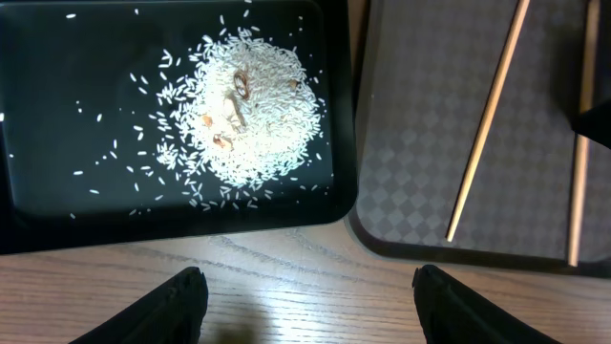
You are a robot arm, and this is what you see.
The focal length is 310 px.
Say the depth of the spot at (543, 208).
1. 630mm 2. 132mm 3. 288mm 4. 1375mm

3

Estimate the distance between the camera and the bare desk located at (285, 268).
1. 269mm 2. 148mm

1

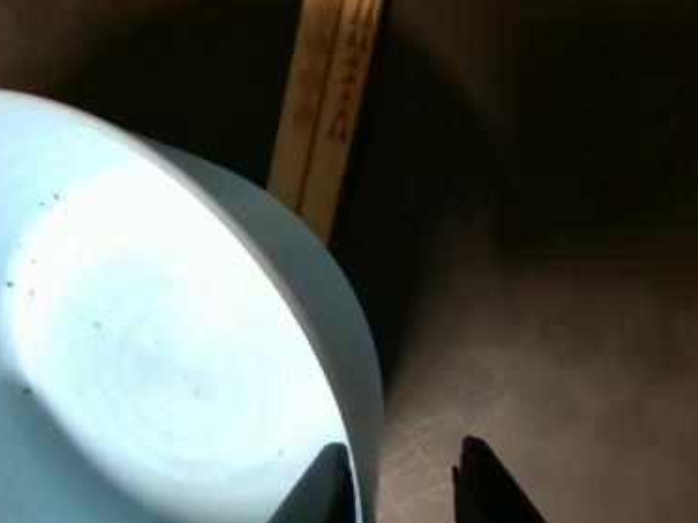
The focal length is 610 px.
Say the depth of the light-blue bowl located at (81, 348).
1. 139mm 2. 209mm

1

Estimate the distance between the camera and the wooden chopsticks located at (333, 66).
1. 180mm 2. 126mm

2

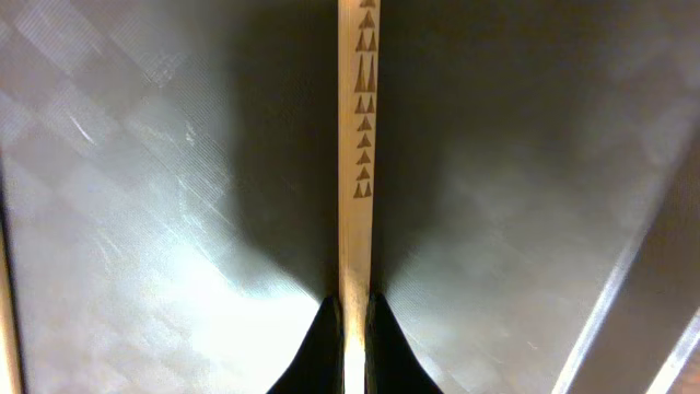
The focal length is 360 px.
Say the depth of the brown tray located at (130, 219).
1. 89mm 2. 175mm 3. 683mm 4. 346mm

1

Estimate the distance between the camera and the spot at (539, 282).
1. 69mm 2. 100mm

2

